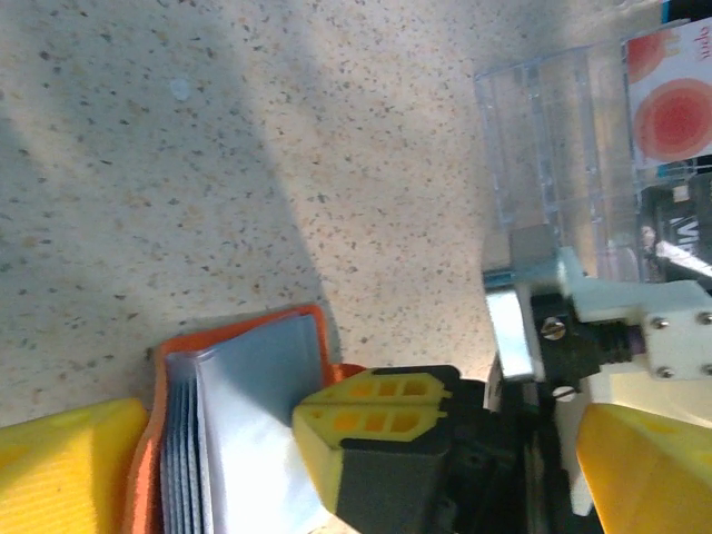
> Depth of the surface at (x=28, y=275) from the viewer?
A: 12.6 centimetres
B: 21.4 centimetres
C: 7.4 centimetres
A
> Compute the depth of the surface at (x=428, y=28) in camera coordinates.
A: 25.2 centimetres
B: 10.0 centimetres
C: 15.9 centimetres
A
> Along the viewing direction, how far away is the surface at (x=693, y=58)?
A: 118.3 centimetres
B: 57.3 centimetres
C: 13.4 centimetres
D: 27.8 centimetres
D
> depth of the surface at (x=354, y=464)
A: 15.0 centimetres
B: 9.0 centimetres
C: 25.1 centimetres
A
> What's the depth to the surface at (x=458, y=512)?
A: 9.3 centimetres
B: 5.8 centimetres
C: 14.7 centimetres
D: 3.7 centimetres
C
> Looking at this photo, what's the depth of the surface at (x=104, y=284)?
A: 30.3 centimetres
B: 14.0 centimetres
B
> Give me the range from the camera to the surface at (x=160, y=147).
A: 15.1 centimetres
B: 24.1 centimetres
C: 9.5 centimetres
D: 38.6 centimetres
A
